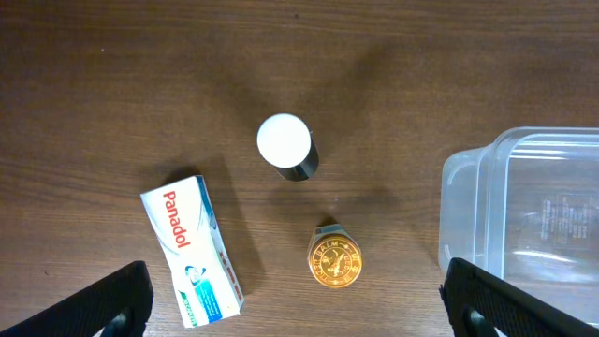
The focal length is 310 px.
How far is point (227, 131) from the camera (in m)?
0.283
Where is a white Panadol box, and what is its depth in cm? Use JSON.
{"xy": [192, 245], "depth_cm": 24.9}
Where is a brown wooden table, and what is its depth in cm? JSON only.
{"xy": [111, 84], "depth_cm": 28.7}
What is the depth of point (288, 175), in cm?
23.5
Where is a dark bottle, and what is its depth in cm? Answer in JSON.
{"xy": [287, 148], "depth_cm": 17.3}
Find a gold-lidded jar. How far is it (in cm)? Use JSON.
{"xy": [334, 260], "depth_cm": 22.6}
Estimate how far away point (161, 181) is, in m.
0.284
